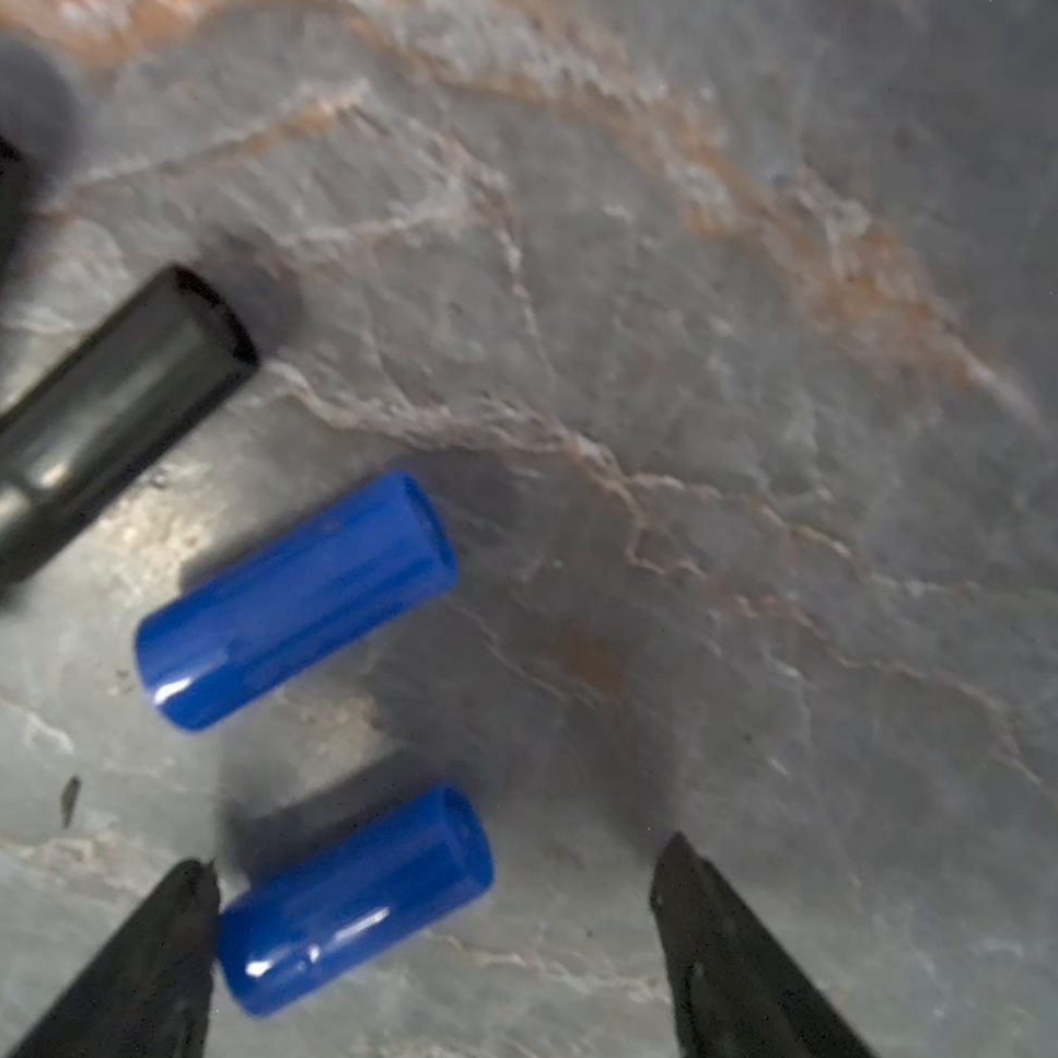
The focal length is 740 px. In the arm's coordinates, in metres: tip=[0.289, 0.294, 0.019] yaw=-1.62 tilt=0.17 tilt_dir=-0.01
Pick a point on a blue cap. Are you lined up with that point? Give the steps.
Blue cap: at (380, 885)
Spot straight below the gripper: (431, 901)
Error right in the image ≈ -0.007 m
Error up in the image ≈ 0.004 m
Image right, in the arm's axes = (cos(yaw), sin(yaw)) = (cos(-1.62), sin(-1.62)) = (-0.049, -0.999)
Image up, in the arm's axes = (-sin(yaw), cos(yaw)) = (0.999, -0.049)
Move = error right × image right + error up × image up = -0.007 × (-0.049, -0.999) + 0.004 × (0.999, -0.049) = (0.004, 0.007) m
Goal = tip + move = (0.289, 0.294) + (0.004, 0.007) = (0.293, 0.301) m
Distance to move = √(0.004² + 0.007²) = 0.008 m
Lined up (within 0.02 m)? 0.008 < 0.02, so yes
